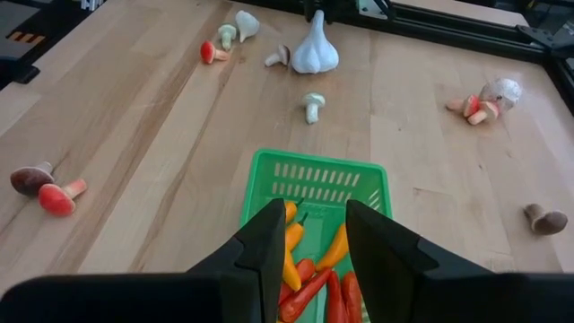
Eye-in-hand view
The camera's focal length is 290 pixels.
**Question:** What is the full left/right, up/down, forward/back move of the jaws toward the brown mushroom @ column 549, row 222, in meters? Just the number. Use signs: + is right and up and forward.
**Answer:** [0.242, -0.097, 0.148]

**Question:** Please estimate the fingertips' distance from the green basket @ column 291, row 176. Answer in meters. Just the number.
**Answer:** 0.150

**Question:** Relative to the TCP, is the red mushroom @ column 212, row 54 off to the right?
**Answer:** No

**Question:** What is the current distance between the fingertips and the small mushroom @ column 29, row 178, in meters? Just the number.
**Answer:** 0.263

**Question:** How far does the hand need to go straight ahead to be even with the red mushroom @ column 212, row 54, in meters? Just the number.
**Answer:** 0.303

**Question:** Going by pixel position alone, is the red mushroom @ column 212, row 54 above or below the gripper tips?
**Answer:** Above

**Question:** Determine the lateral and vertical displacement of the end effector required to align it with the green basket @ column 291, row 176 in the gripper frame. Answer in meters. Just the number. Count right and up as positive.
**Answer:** [-0.009, -0.046]

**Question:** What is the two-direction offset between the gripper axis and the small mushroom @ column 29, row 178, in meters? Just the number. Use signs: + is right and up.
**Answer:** [-0.228, -0.040]

